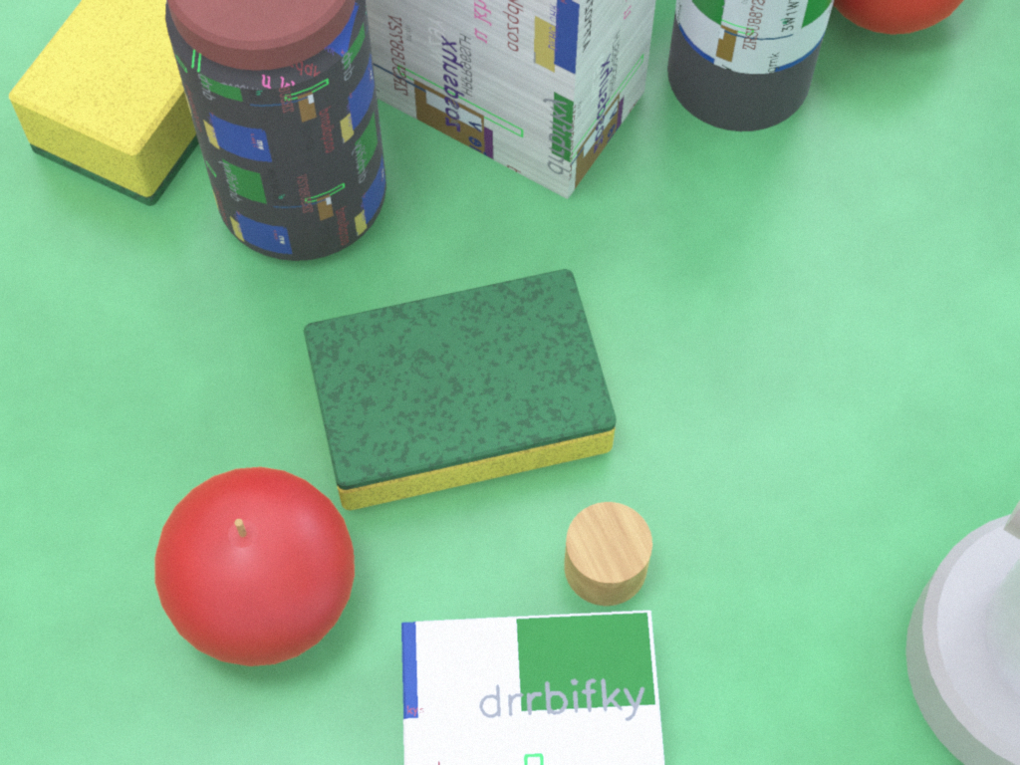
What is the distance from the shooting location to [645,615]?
0.59 meters

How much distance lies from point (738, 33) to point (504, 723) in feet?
0.89

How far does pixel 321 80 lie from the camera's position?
1.897ft

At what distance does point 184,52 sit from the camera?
0.58 metres

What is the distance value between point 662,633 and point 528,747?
0.241 ft

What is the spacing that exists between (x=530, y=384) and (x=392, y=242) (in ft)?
0.32

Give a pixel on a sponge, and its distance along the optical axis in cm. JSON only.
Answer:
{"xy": [459, 388], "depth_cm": 62.8}

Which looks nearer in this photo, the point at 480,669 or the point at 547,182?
the point at 480,669

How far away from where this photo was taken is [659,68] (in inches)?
28.43

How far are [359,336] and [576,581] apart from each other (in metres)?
0.12

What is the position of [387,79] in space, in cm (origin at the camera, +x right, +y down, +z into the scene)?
(-4.9, -12.2, 69.6)

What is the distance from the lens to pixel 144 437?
2.127ft

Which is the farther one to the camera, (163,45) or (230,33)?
(163,45)

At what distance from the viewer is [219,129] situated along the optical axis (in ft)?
1.98

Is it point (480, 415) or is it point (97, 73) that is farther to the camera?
point (97, 73)

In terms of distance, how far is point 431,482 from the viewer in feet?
2.06

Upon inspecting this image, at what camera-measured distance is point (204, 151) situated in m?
0.64

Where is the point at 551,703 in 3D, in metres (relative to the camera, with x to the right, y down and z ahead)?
(0.014, 0.107, 0.577)
